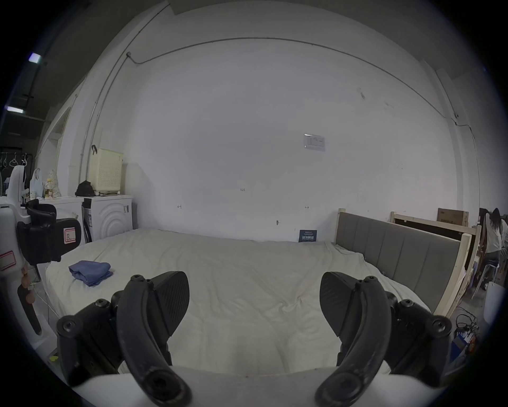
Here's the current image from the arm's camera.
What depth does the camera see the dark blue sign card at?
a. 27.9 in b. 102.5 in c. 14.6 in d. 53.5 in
d.
